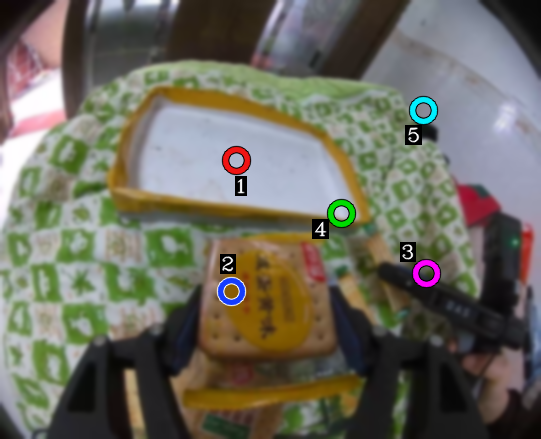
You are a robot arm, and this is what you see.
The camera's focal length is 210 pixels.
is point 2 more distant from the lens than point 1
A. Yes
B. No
B. No
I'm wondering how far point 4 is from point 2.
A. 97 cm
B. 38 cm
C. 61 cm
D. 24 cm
D. 24 cm
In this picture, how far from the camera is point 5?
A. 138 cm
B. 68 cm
B. 68 cm
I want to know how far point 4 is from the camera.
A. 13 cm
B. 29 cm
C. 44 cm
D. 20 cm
B. 29 cm
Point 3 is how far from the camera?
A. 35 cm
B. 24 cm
B. 24 cm
